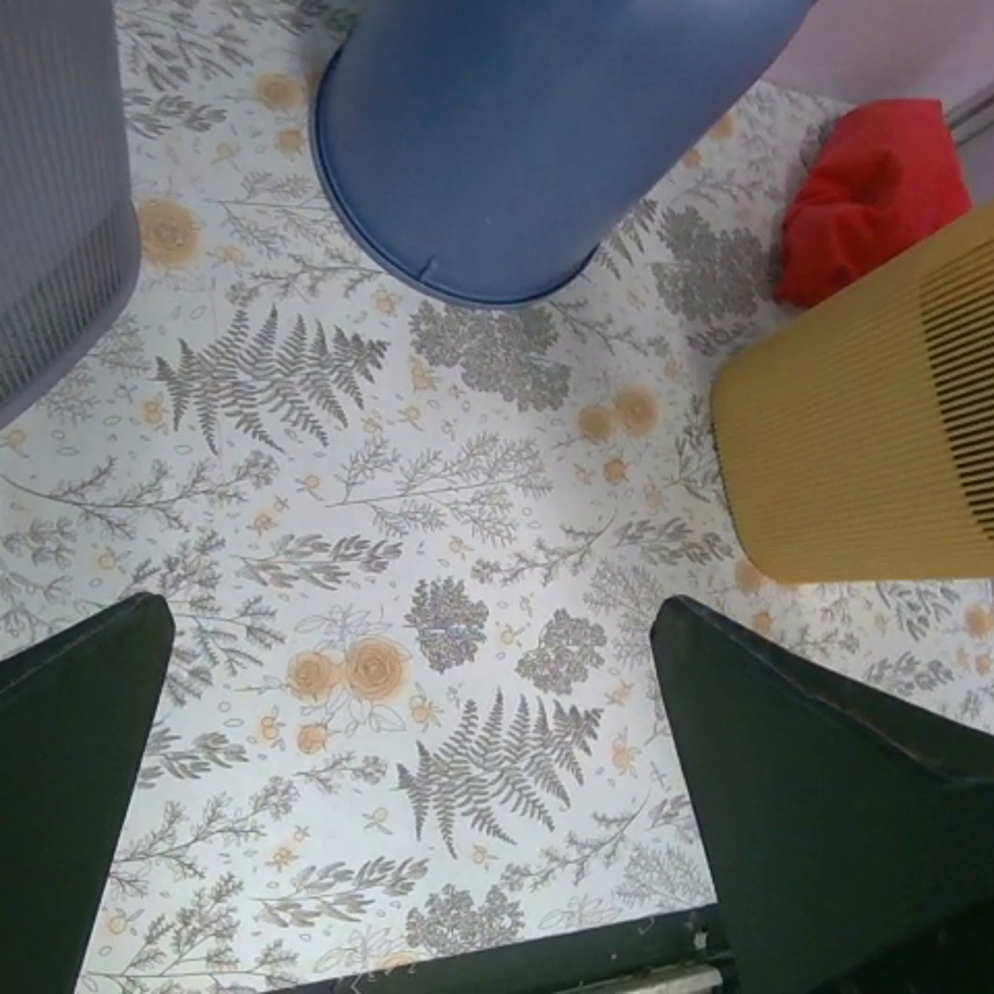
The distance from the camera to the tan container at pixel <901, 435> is 48.5 centimetres.
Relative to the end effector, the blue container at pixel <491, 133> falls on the right.
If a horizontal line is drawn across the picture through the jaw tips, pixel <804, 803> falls below it.
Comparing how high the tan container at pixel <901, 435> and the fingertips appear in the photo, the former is higher.
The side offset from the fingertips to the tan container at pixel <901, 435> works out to 29.1 centimetres right.
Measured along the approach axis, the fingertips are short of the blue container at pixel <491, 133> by 36.0 centimetres.
